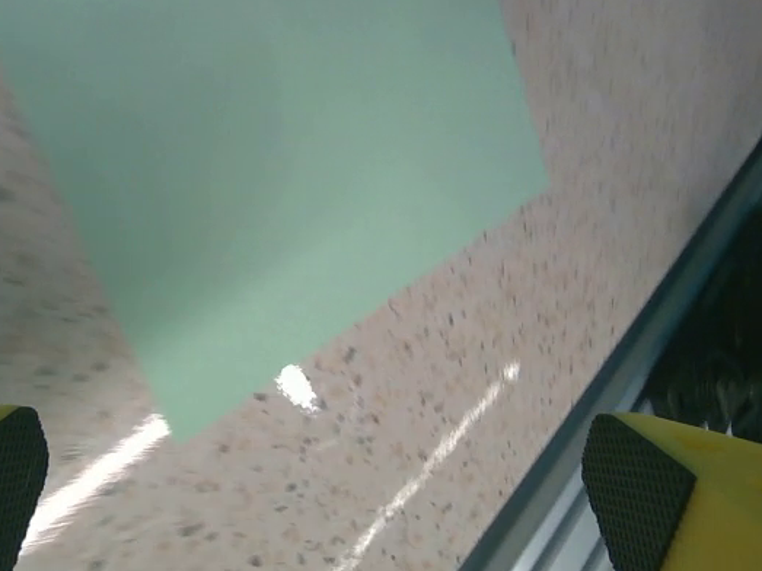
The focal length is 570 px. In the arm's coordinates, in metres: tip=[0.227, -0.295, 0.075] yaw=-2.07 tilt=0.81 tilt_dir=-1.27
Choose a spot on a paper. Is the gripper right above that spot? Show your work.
Paper: pixel (249, 127)
Going straight down, the gripper lands at: (163, 375)
Error right in the image ≈ 0.023 m
Error up in the image ≈ 0.068 m
Image right, in the arm's axes = (cos(yaw), sin(yaw)) = (cos(-2.07), sin(-2.07)) = (-0.479, -0.878)
Image up, in the arm's axes = (-sin(yaw), cos(yaw)) = (0.878, -0.479)
Move = error right × image right + error up × image up = 0.023 × (-0.479, -0.878) + 0.068 × (0.878, -0.479) = (0.049, -0.053) m
Goal = tip + move = (0.227, -0.295) + (0.049, -0.053) = (0.276, -0.348) m
Distance to move = √(0.049² + (-0.053)²) = 0.072 m
Lined up (within 0.02 m)? 0.072 ≥ 0.02, so no
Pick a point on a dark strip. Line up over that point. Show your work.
Dark strip: pixel (714, 360)
Going straight down, the gripper lands at: (163, 375)
Error right in the image ≈ 0.312 m
Error up in the image ≈ -0.021 m (as if seen from straight overhead; perspective puts the point's pixel above the landing spot)
Image right, in the arm's axes = (cos(yaw), sin(yaw)) = (cos(-2.07), sin(-2.07)) = (-0.479, -0.878)
Image up, in the arm's axes = (-sin(yaw), cos(yaw)) = (0.878, -0.479)
Move = error right × image right + error up × image up = 0.312 × (-0.479, -0.878) + (-0.021) × (0.878, -0.479) = (-0.168, -0.264) m
Goal = tip + move = (0.227, -0.295) + (-0.168, -0.264) = (0.059, -0.559) m
Distance to move = √((-0.168)² + (-0.264)²) = 0.313 m
Lined up before moving (within 0.02 m)? 0.313 ≥ 0.02, so no
